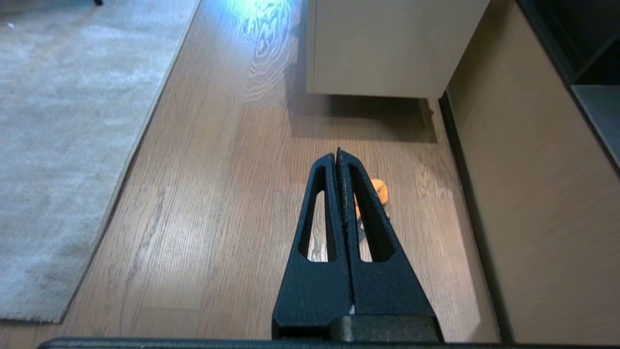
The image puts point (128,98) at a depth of 975 mm.
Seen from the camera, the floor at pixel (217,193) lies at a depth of 807 mm.
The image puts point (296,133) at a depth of 926 mm.
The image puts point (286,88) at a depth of 1026 mm.
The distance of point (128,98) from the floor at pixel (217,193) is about 470 mm.
